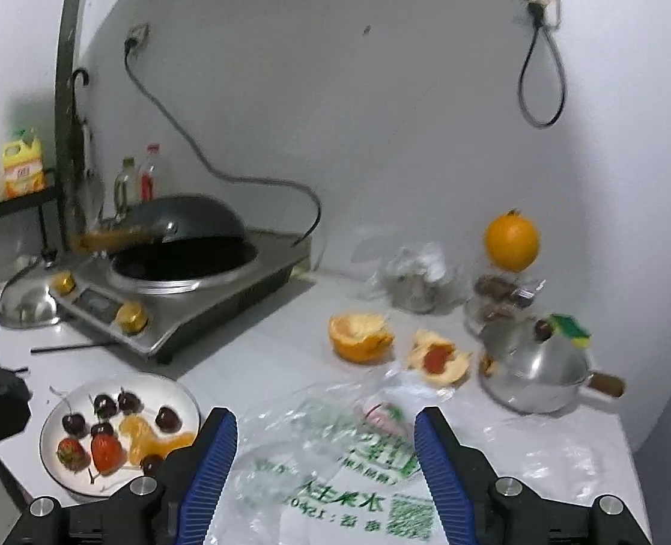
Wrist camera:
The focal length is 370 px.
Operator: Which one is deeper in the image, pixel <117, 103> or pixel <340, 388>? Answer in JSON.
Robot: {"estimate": "pixel <117, 103>"}
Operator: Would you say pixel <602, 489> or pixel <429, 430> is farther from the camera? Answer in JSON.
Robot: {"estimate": "pixel <602, 489>"}
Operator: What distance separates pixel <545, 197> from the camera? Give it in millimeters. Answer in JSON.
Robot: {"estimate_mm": 619}
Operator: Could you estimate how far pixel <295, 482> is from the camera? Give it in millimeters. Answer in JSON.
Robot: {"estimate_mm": 309}
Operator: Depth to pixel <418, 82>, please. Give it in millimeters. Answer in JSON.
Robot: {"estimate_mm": 642}
